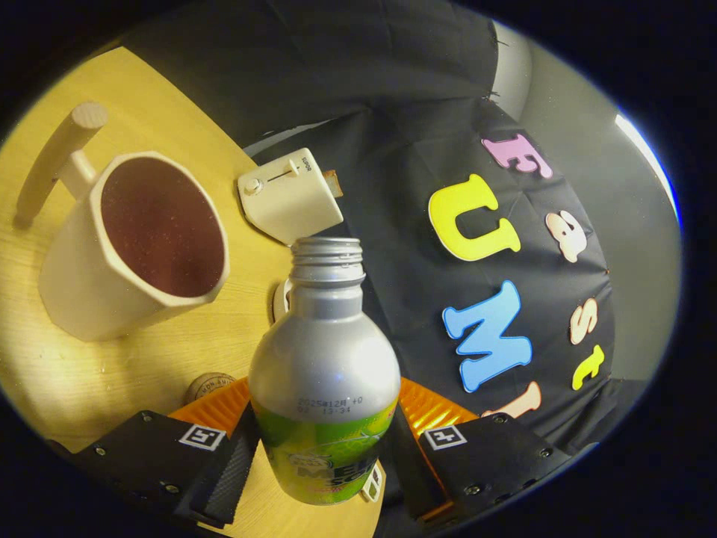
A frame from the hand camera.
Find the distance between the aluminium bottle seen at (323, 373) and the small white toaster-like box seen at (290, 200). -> ~373mm
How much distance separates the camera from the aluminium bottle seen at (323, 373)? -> ~76mm
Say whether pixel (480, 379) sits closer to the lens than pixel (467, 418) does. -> no
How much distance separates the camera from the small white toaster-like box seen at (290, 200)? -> ~390mm
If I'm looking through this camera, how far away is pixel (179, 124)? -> ~270mm
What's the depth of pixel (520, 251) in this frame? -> ~700mm
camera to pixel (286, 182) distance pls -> ~386mm
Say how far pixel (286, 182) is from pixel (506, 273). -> ~695mm
